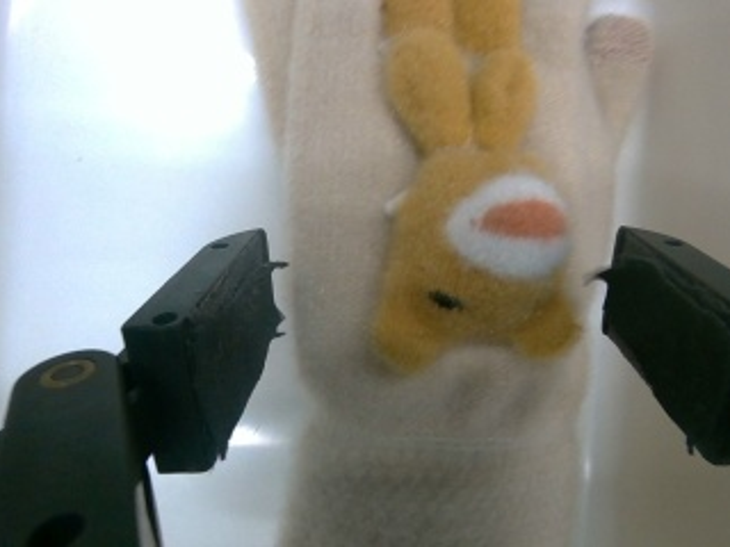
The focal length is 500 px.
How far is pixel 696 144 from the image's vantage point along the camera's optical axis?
5.99 inches

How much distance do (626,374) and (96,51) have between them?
0.18m

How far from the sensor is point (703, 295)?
0.07 metres

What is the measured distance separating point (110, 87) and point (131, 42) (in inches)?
0.53

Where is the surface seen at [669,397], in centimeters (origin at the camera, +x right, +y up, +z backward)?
(5.2, -2.1, -8.0)

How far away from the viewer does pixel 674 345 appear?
7.9 cm

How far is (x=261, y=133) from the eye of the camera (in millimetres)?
140

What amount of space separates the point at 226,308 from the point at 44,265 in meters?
0.08

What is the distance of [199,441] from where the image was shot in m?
0.08

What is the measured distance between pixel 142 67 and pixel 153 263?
0.173 feet

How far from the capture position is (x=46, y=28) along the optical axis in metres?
0.13

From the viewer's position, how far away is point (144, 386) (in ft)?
0.24

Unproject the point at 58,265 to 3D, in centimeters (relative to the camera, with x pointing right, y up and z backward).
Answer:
(-8.0, 0.2, -13.7)

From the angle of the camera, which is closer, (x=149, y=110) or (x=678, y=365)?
(x=678, y=365)

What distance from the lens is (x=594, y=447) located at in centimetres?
15.1

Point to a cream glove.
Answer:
(325, 377)

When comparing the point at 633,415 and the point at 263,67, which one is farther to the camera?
the point at 633,415

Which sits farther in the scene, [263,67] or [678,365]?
[263,67]
